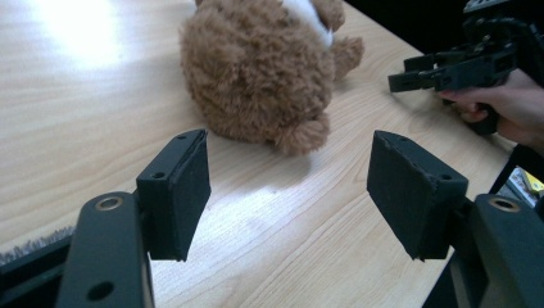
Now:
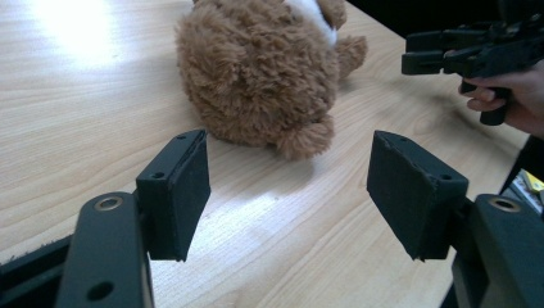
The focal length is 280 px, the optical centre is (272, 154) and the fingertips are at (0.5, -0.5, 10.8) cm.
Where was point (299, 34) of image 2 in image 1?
[296, 35]
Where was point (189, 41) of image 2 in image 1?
[192, 42]
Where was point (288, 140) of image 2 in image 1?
[285, 137]
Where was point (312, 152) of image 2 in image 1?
[308, 148]
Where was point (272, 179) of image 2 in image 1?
[270, 173]
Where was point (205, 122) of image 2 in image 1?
[207, 119]
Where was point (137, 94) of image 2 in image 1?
[142, 92]
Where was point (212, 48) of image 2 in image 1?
[214, 49]
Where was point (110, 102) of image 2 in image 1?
[117, 99]
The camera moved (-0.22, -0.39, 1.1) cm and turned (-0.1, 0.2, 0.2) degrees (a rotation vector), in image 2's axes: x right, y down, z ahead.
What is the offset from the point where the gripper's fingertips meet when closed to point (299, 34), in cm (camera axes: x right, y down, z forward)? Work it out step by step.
Match in image 1: (296, 35)
Lens distortion: small
With the camera's turn undone = (296, 35) rotated by (0.1, -0.2, -0.2) degrees = (295, 34)
Parallax in x = 295 - 299 = -4 px, too small to triangulate
Depth by eye: about 19.3 cm
Right of the camera = (x - centre x) * depth / focal length = (299 - 272) * 19.3 / 280 = 1.9 cm
Down from the camera = (y - centre y) * depth / focal length = (34 - 154) * 19.3 / 280 = -8.3 cm
From the fingertips = (right, down, depth) - fingertips = (1.9, -8.3, 19.3) - (0.5, -0.5, 10.8) = (1.4, -7.8, 8.5) cm
Would closing now pinch that exact spot? no
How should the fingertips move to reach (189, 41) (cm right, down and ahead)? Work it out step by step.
Match in image 1: (192, 42)
Lens distortion: small
With the camera's turn undone = (192, 42) rotated by (0.1, -0.2, -0.2) degrees = (190, 42)
Parallax in x = 190 - 189 = 1 px, too small to triangulate
Depth by eye: about 19.8 cm
Right of the camera = (x - centre x) * depth / focal length = (189 - 272) * 19.8 / 280 = -5.9 cm
Down from the camera = (y - centre y) * depth / focal length = (41 - 154) * 19.8 / 280 = -8.0 cm
From the fingertips = (right, down, depth) - fingertips = (-5.9, -8.0, 19.8) - (0.5, -0.5, 10.8) = (-6.4, -7.5, 9.0) cm
Would closing now pinch that exact spot? no
